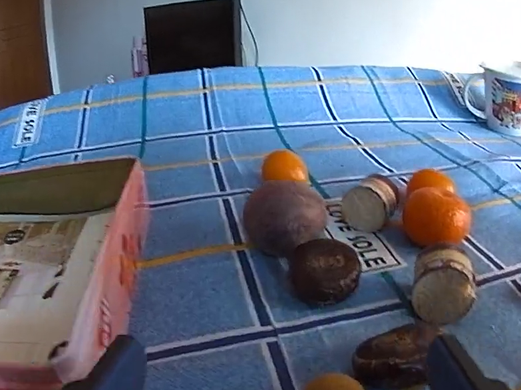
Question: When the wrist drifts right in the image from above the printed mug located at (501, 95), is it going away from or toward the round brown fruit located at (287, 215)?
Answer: away from

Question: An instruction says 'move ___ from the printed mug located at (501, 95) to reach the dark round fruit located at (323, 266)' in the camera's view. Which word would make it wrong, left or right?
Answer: right

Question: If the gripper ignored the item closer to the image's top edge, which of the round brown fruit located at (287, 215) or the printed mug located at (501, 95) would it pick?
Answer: the round brown fruit

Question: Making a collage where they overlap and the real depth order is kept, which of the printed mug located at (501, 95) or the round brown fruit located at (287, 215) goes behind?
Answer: the printed mug

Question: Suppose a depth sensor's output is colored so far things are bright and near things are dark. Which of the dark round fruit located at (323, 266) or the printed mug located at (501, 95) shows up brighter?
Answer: the printed mug

